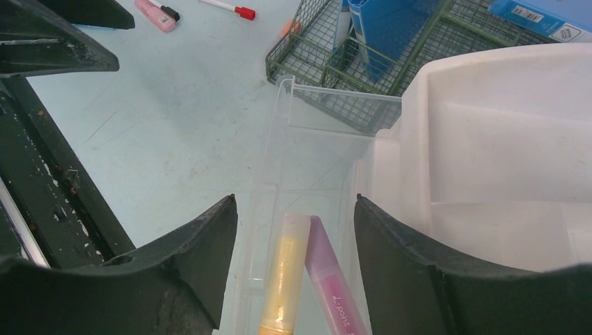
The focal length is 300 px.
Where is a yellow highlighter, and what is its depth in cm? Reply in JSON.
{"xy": [286, 271], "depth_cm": 20.5}
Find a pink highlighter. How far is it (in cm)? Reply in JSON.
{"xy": [342, 314], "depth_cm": 20.3}
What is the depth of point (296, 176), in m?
0.408
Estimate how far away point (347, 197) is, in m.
0.400
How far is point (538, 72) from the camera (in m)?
0.187
